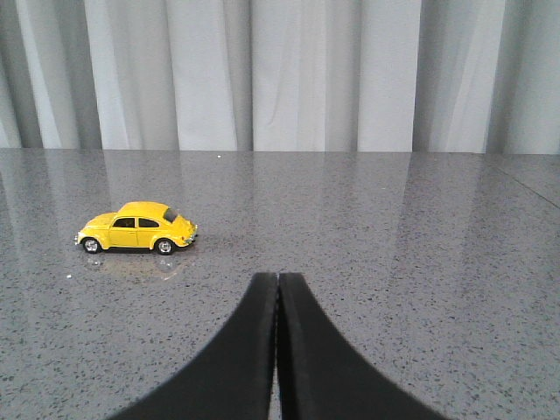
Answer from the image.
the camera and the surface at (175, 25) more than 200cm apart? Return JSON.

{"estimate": false}

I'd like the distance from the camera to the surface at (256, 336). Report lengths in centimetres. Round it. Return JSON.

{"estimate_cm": 8}

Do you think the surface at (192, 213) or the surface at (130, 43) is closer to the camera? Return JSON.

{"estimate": "surface at (192, 213)"}

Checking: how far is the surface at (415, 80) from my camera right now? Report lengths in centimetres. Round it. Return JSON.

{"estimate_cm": 72}

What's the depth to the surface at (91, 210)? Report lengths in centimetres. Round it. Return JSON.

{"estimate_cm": 51}

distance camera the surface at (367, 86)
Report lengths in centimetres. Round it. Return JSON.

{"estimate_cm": 72}

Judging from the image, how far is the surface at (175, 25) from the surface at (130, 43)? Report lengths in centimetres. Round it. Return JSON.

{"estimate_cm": 8}

